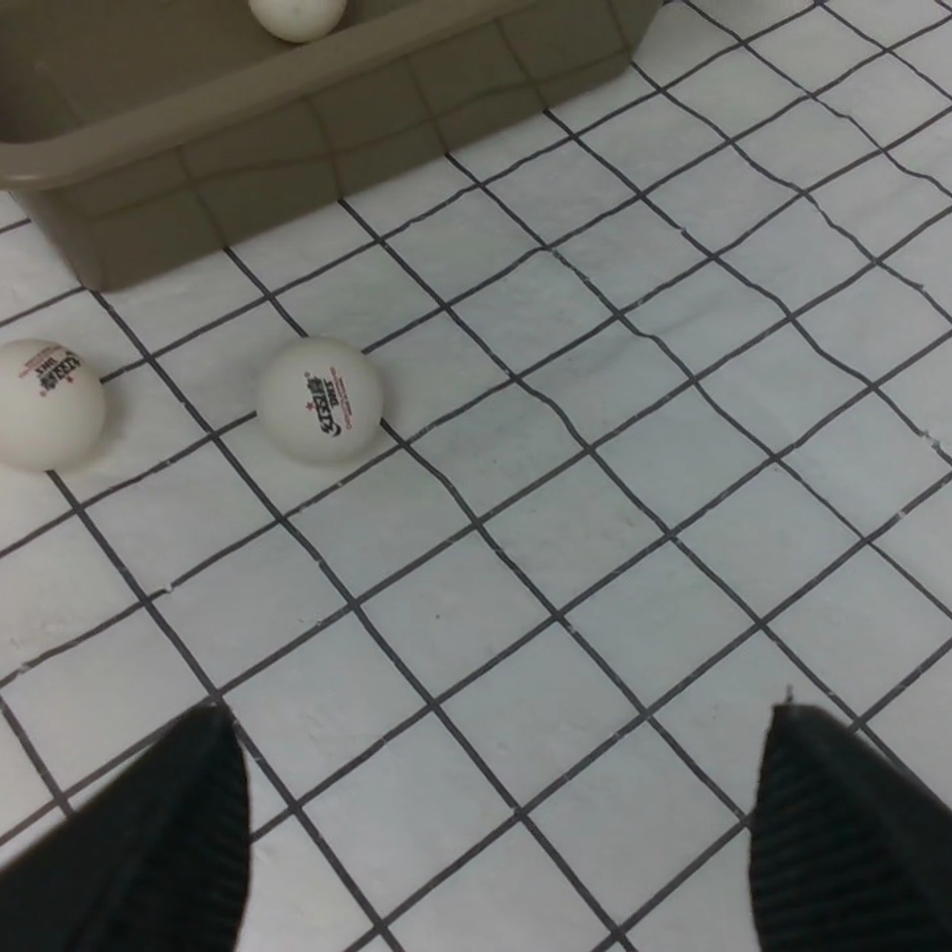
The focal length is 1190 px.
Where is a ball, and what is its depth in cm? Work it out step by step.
Pixel: (35, 392)
Endpoints: (37, 340), (37, 471)
Apparent size = 471 - 340 = 131 px
True size ≈ 4.0 cm
Distance = focal length · true size / apparent size = 1190 · 4.0 / 131 = 36.3 cm
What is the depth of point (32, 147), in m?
0.33
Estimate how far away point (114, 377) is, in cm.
40.1
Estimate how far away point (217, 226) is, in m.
0.41
